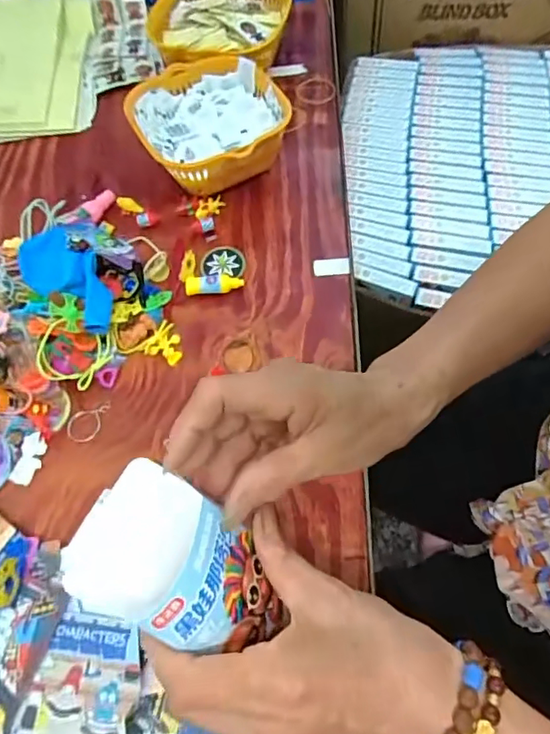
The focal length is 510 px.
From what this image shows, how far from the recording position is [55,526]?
0.37m

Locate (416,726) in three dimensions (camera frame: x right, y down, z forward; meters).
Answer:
(0.060, 0.151, 0.222)

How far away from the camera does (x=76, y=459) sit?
387mm

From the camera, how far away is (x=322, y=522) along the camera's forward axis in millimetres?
353

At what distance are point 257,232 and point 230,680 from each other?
0.36 meters

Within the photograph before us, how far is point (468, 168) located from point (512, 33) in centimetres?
29.9

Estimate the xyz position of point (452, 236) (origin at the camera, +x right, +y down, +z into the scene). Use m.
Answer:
(0.205, -0.151, 0.574)

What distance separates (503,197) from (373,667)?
556 millimetres

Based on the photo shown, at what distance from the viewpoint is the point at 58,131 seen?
555 mm

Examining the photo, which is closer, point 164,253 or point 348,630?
point 348,630

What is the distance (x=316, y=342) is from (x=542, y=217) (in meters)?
0.19

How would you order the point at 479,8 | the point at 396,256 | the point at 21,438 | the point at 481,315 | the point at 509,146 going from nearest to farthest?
the point at 481,315, the point at 21,438, the point at 396,256, the point at 509,146, the point at 479,8

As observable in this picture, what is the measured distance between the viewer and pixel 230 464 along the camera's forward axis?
0.28m

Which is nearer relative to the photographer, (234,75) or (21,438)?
(21,438)

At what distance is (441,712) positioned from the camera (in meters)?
0.22

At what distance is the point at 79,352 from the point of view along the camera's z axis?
40.0 cm

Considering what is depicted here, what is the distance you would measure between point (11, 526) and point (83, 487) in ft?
0.16

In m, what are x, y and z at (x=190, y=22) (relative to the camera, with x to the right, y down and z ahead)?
(-0.093, -0.380, 0.553)

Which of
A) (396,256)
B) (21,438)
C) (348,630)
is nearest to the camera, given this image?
(348,630)

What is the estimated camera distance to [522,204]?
589 millimetres

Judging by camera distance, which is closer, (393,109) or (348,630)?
(348,630)

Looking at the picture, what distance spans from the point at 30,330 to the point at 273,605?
0.893 feet

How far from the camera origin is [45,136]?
554 mm
